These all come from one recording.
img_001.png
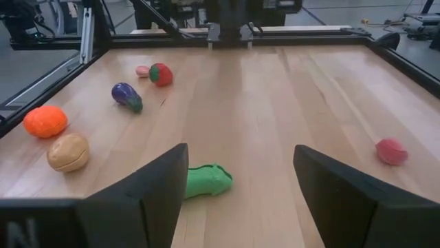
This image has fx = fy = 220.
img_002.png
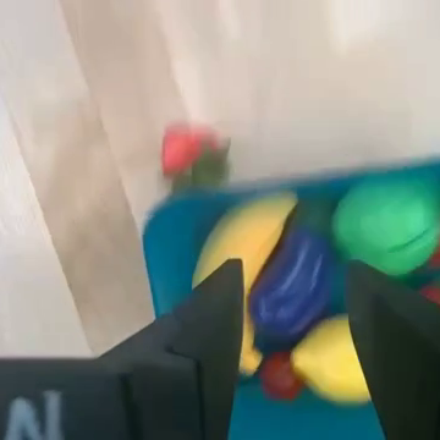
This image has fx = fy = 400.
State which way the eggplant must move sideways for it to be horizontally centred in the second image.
left

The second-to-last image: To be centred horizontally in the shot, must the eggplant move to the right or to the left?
right

